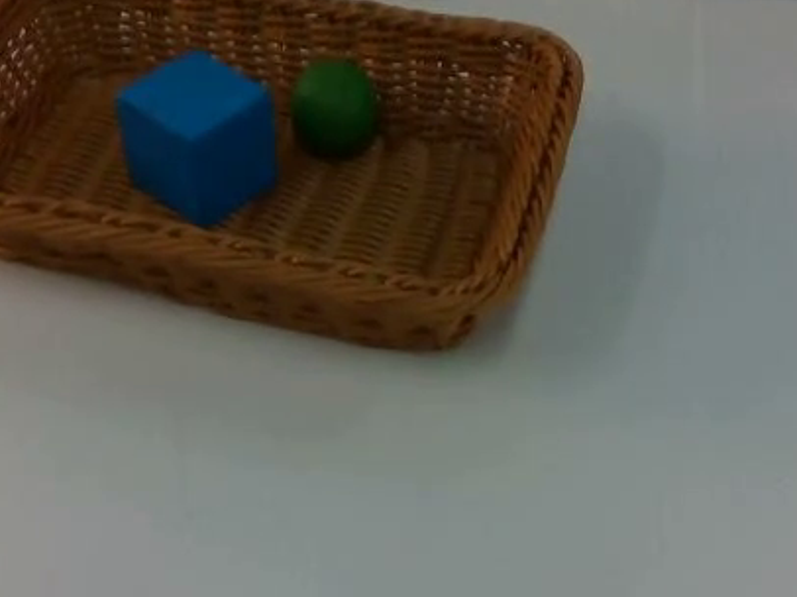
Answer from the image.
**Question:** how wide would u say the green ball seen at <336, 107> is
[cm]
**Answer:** 4.3 cm.

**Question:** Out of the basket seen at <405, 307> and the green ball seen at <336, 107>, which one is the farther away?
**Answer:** The green ball.

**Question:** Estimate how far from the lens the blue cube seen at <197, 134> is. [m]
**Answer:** 0.523 m.

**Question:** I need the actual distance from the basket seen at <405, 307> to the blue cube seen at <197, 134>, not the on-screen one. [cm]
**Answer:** 13.2 cm.

